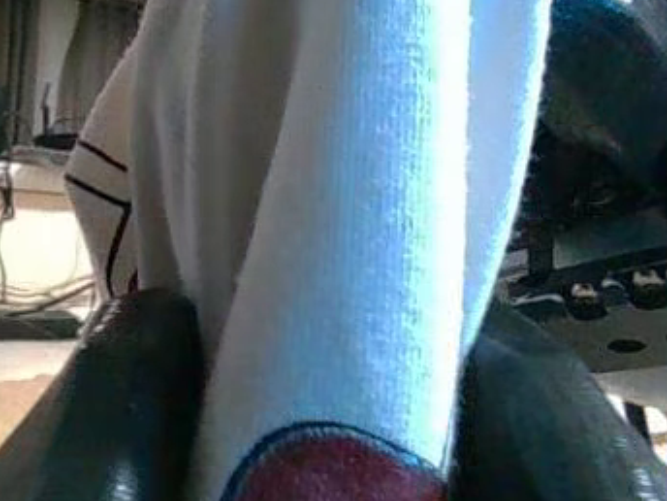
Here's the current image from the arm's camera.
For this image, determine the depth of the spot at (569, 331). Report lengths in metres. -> Around 0.129 metres.
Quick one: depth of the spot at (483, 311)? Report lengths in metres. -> 0.077 metres.
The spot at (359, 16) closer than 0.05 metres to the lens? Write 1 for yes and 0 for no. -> 0
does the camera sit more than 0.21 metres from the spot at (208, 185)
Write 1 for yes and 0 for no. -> 0
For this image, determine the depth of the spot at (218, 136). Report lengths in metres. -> It's roughly 0.085 metres from the lens.
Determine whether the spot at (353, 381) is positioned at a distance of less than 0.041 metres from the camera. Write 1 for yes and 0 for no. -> 0
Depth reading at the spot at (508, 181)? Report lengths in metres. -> About 0.076 metres.
